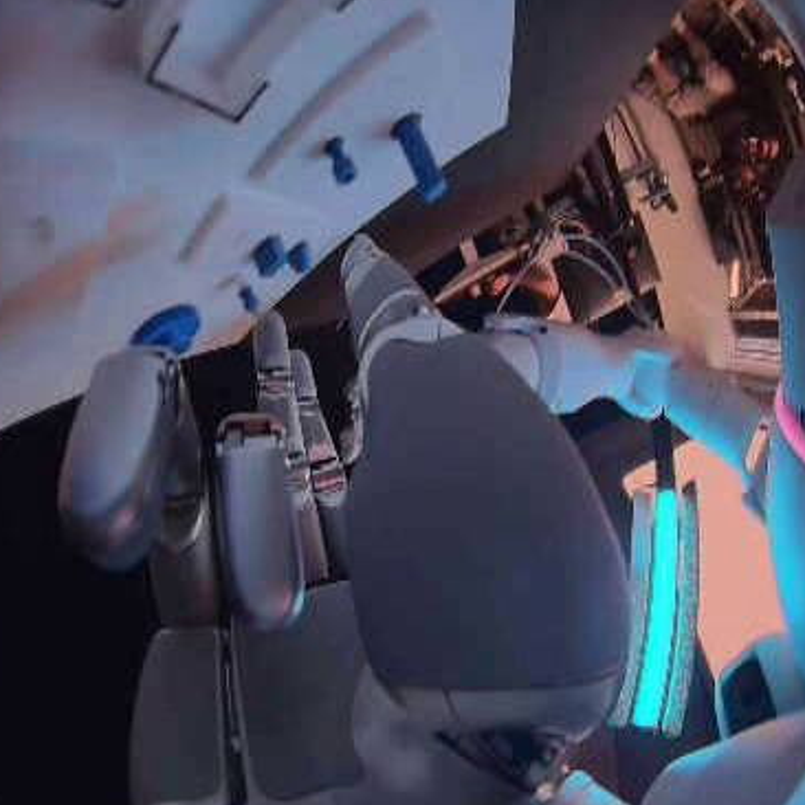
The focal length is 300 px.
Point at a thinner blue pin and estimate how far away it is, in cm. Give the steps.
Position in the image: (432, 183)
Opposite edges: (403, 118), (435, 198)
Size in pixels = √((435 − 403)² + (198 − 118)²) = 86 px
Actual size ≈ 4.6 cm
Depth = focal length × actual size / size in pixels = 300 × 4.6 / 86 = 16.0 cm
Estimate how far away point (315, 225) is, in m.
0.22
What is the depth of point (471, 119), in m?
0.18
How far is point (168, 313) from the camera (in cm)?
19.5
